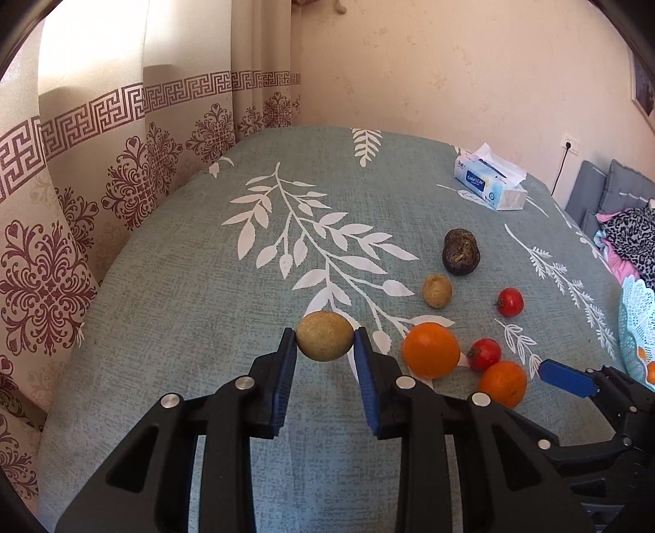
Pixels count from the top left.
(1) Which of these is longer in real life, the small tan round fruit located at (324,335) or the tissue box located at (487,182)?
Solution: the tissue box
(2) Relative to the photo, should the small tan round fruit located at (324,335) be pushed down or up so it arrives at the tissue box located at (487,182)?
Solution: up
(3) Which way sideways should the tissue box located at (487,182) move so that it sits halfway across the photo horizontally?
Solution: left
